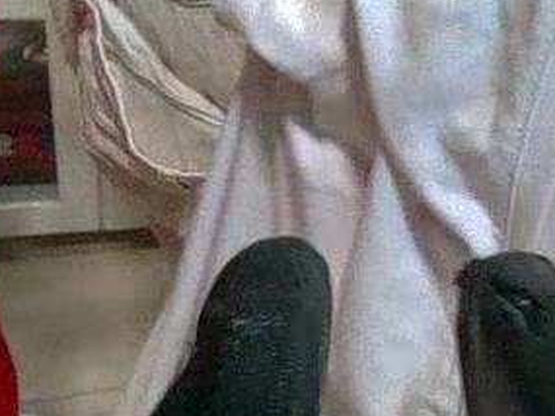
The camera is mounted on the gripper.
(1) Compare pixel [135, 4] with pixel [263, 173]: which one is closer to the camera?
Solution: pixel [263, 173]
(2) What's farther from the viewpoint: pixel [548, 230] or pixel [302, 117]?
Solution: pixel [302, 117]
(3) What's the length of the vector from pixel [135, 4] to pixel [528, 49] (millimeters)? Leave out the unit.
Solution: 509
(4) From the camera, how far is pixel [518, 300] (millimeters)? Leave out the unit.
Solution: 79
